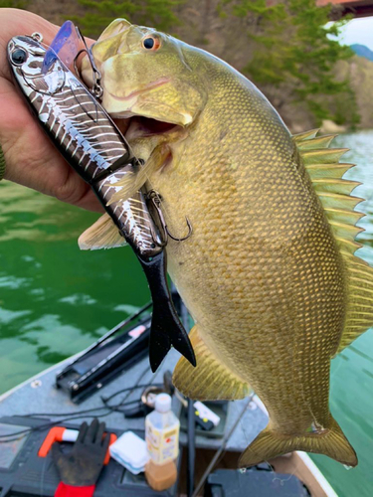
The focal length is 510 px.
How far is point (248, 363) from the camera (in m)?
0.702
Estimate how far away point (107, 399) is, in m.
1.361
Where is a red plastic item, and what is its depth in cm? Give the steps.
Pixel: (60, 437)
Endpoints: (44, 440), (110, 444)
Size in pixels = sqrt((110 - 44)**2 + (444 - 440)**2) = 66 px
Physical size ~ 14.9 cm
Distance from the camera = focal length * physical size / size in pixels = 510 * 14.9 / 66 = 115.1 cm
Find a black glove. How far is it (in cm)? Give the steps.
Pixel: (83, 456)
Endpoints: (66, 483), (103, 422)
Size in pixels = sqrt((103 - 66)**2 + (483 - 422)**2) = 71 px
Physical size ~ 15.0 cm
Distance from the camera = focal length * physical size / size in pixels = 510 * 15.0 / 71 = 107.7 cm
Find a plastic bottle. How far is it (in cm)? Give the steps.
Pixel: (162, 444)
Endpoints: (161, 490), (163, 394)
Size in pixels = sqrt((163 - 161)**2 + (490 - 394)**2) = 96 px
Physical size ~ 18.9 cm
Distance from the camera = focal length * physical size / size in pixels = 510 * 18.9 / 96 = 100.4 cm
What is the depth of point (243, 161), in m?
0.647
